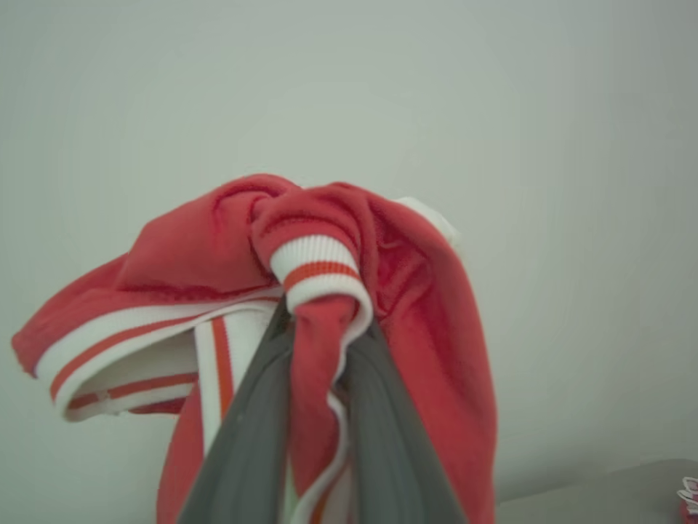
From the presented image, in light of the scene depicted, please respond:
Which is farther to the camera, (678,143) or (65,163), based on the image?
(678,143)

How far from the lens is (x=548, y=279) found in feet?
1.841

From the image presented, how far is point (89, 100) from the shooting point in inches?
13.53

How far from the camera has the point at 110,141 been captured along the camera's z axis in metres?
0.349

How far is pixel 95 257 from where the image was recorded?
344 millimetres

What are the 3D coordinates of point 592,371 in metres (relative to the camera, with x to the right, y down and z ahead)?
(0.424, 0.191, 0.627)

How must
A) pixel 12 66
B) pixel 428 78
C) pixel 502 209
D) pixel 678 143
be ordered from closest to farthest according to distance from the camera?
pixel 12 66, pixel 428 78, pixel 502 209, pixel 678 143

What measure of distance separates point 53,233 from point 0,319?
105mm

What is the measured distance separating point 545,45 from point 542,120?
0.346 ft

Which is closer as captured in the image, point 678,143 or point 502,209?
point 502,209

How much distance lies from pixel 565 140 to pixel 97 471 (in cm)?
77.7

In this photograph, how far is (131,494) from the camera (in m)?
0.381

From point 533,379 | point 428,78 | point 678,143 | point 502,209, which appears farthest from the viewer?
point 678,143

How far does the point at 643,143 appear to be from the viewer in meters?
0.613

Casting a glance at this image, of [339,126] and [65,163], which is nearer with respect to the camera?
[65,163]

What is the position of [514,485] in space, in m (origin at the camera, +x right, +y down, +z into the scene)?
(0.289, 0.390, 0.604)

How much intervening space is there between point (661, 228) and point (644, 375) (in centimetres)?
27.8

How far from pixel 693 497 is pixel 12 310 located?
83.5 cm

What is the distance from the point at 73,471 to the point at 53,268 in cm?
23.9

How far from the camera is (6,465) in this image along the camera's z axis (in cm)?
32.8

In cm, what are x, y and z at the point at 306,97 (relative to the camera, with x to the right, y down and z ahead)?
(-5.1, -19.8, 42.2)

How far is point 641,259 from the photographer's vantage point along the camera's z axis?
0.641 m

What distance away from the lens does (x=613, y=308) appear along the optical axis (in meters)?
0.625
